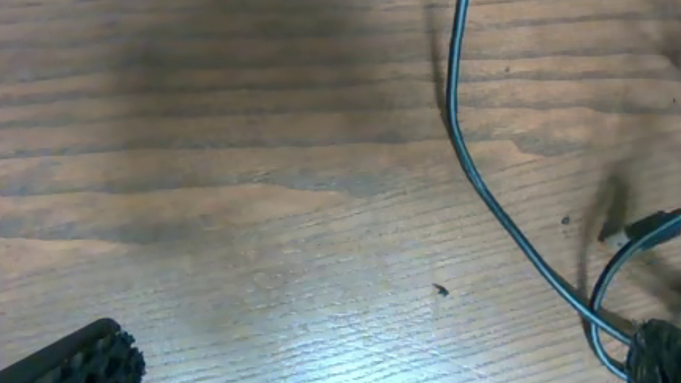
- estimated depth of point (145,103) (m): 0.205
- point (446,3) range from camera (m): 0.224
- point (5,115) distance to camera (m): 0.198
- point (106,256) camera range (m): 0.200
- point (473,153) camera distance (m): 0.221
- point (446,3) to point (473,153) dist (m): 0.069
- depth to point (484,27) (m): 0.226
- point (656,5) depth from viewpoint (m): 0.239
